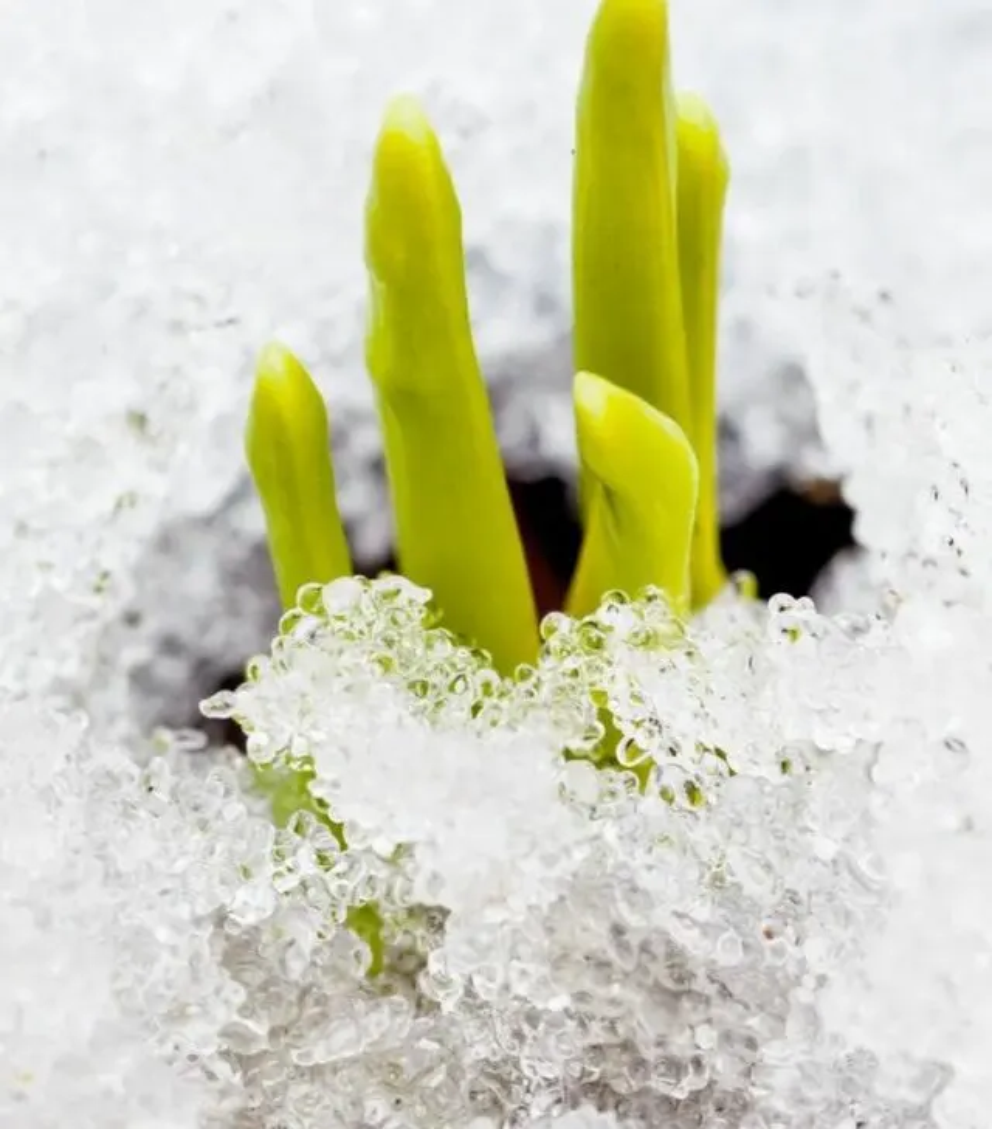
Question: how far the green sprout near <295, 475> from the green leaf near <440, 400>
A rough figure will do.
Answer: 2 centimetres

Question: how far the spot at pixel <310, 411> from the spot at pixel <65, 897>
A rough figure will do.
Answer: 6 centimetres

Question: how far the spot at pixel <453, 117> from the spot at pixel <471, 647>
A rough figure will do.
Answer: 8 centimetres

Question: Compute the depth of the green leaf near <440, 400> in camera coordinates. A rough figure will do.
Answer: 23 centimetres

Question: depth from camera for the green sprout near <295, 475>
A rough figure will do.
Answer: 24 centimetres

